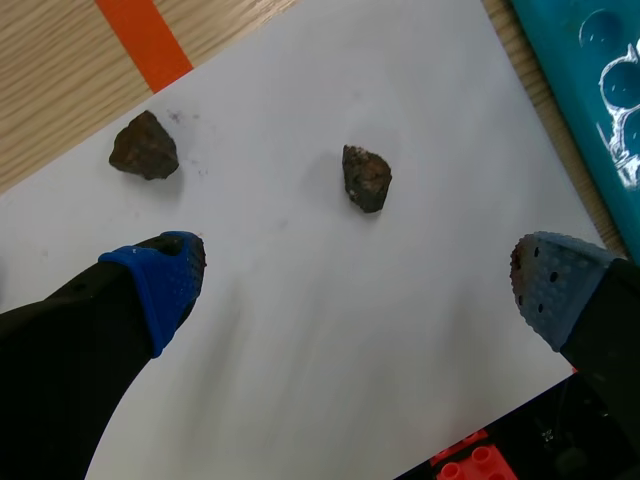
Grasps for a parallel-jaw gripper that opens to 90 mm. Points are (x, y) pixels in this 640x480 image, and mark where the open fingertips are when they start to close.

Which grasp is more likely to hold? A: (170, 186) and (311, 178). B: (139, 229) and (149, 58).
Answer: B

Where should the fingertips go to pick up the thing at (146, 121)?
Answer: [[137, 217], [158, 70]]

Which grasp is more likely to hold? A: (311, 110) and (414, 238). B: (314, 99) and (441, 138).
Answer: A

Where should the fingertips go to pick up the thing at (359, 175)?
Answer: [[349, 116], [372, 236]]

